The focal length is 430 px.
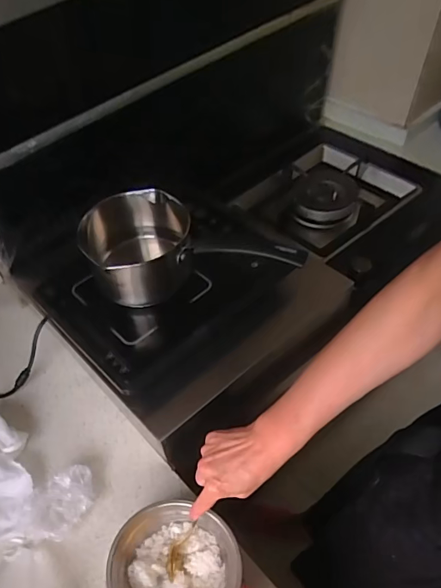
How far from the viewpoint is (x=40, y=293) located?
710 mm

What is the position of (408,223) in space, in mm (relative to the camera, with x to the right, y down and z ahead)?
(389, -123, 1006)

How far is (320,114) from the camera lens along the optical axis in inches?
54.33

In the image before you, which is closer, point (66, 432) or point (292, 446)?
point (292, 446)

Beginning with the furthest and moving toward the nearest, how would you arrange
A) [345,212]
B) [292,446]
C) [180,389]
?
1. [345,212]
2. [180,389]
3. [292,446]

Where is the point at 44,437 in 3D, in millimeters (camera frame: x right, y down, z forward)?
(-301, 248, 664)

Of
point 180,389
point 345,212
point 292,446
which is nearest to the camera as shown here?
point 292,446

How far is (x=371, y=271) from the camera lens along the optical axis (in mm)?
883

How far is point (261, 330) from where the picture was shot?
2.451ft

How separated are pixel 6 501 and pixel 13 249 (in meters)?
0.461

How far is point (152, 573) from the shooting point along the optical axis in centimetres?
49.0

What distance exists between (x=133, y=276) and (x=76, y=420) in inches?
10.86

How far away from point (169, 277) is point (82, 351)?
0.170 metres

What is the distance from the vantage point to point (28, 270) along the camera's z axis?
2.757ft

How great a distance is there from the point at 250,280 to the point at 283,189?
52.6 cm

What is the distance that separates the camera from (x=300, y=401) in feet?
1.492

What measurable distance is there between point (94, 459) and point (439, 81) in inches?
49.45

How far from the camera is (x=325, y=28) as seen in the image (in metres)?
1.223

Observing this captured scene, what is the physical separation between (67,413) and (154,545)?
278mm

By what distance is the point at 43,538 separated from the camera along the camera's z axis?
1.708 feet

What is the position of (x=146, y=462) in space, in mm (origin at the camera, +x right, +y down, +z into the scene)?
(-119, 272, 626)
